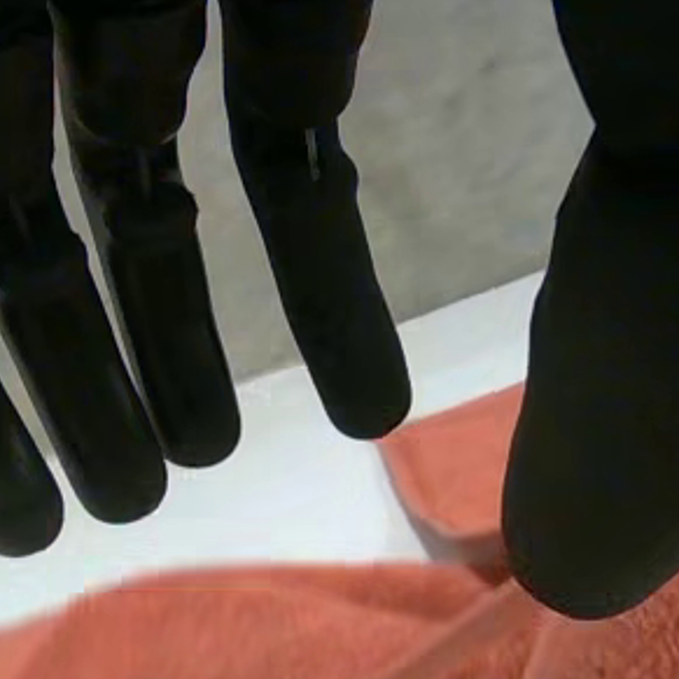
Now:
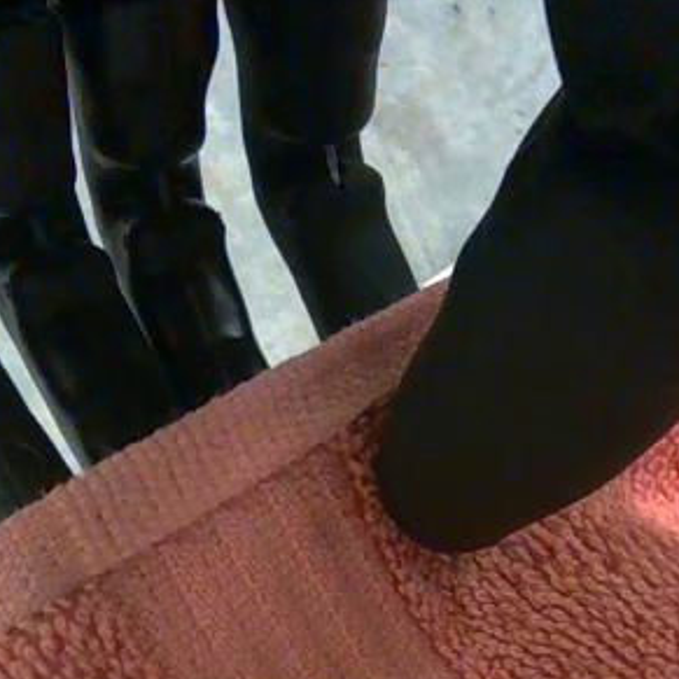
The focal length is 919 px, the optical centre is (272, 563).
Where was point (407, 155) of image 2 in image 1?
[385, 208]
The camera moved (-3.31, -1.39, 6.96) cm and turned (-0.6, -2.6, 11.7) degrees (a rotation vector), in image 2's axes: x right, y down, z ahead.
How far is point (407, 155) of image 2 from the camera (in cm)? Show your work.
Same point in image 1: (385, 208)
Lens distortion: small
Corrected for the turn = (385, 208) rotated by (0.6, 2.6, -11.7) degrees = (352, 175)
Shift in x = 352 - 407 = -55 px
Pixels from centre = 352 - 272 = 80 px
Depth = (focal length · move right - pixels from centre · move ahead) / shift = (919 · (-3.31) - 80 · 6.96) / (-55) = (-3041.89 - 556.8) / (-55) = -3598.69 / (-55) = 65.4 cm
